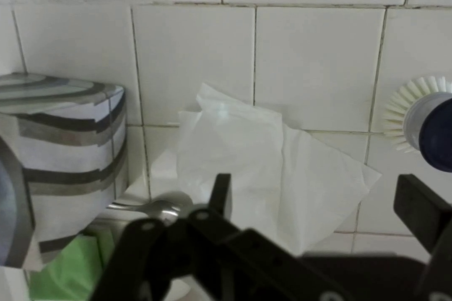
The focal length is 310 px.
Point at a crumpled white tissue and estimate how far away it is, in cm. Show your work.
Position in the image: (248, 150)
Edges: (179, 127), (347, 218)
Size in the image = sqrt((347 - 179)^2 + (218 - 127)^2) = 191 px
Real size: about 19.8 cm
Depth = focal length * real size / size in the image = 310 * 19.8 / 191 = 32.1 cm
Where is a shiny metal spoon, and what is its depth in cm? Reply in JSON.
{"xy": [166, 209], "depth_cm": 32.5}
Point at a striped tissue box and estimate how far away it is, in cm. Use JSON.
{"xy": [68, 167], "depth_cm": 22.5}
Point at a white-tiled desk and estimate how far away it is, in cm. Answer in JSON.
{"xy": [319, 62], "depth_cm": 27.8}
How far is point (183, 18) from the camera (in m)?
0.273
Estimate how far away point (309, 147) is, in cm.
30.5
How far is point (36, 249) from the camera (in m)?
0.211
